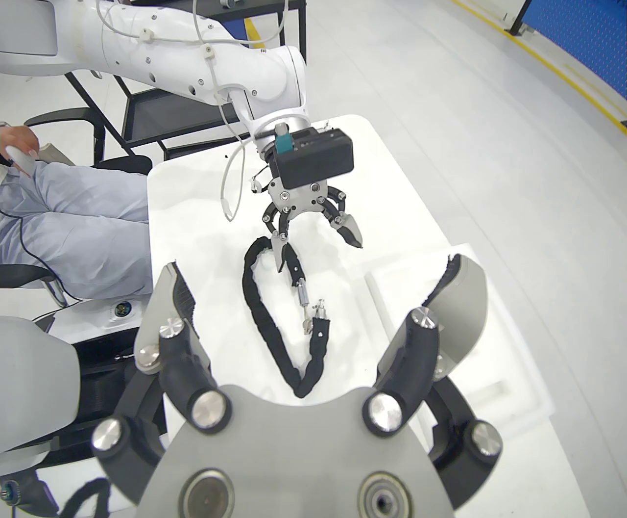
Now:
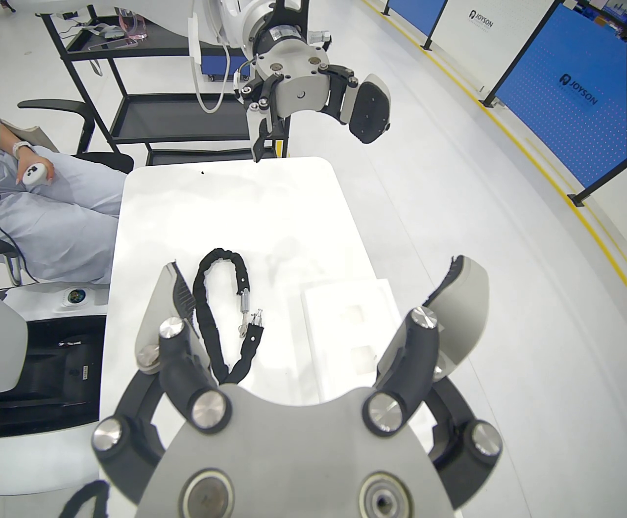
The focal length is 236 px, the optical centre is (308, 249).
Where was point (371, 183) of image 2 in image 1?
[400, 142]
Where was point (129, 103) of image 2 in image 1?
[135, 103]
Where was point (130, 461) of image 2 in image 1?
on the gripper
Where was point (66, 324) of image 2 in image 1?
[118, 339]
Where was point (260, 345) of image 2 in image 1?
[329, 340]
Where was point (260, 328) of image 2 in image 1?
[326, 322]
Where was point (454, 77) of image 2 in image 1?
[471, 9]
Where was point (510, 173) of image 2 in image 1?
[555, 105]
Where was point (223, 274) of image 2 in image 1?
[272, 265]
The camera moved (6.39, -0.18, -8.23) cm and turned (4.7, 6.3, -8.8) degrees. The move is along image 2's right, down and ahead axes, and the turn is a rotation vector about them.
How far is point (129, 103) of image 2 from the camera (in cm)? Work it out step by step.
Match in image 1: (135, 103)
Lens distortion: too large to triangulate
Depth by eye ≈ 102.5 cm
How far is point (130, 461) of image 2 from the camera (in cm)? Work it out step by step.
Match in image 1: it moves with the camera, so can't triangulate
Depth by eye ≈ 5.6 cm
